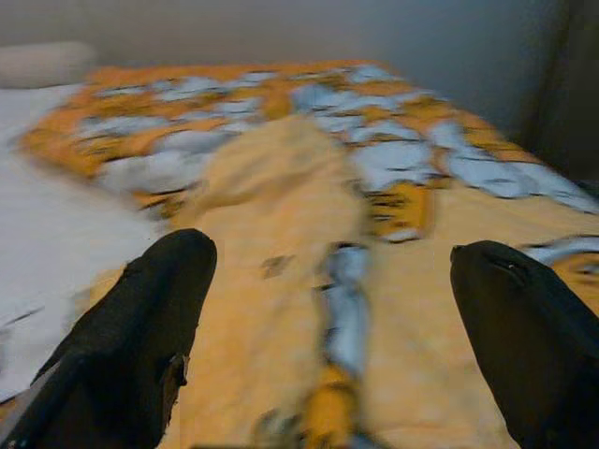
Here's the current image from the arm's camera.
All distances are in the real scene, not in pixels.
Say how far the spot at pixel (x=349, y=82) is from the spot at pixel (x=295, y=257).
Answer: approx. 77.4 centimetres
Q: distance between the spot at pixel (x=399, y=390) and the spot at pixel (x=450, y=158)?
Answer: approx. 43.2 centimetres
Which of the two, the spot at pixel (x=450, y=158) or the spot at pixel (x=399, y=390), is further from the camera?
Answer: the spot at pixel (x=450, y=158)
